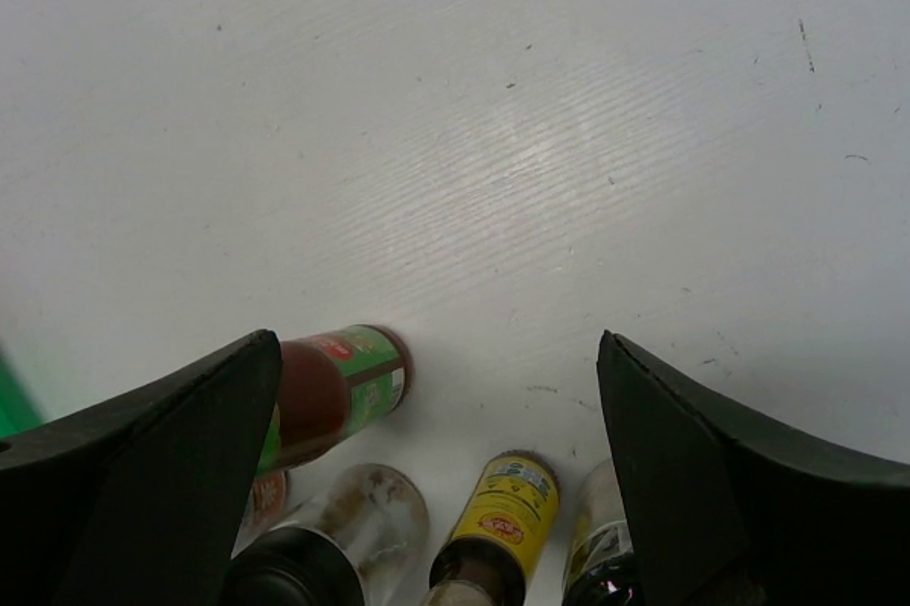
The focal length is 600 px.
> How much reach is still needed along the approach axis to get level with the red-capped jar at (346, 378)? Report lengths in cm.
about 4.8 cm
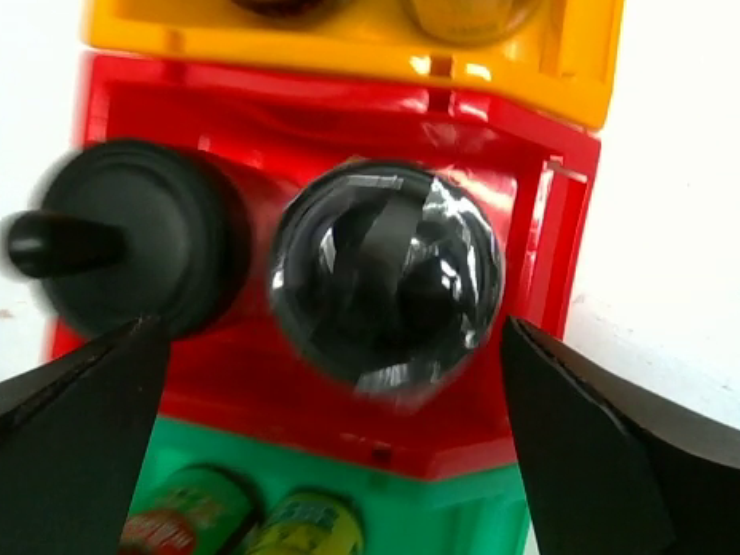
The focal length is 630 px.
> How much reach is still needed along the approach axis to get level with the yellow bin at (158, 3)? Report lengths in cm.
about 13.3 cm
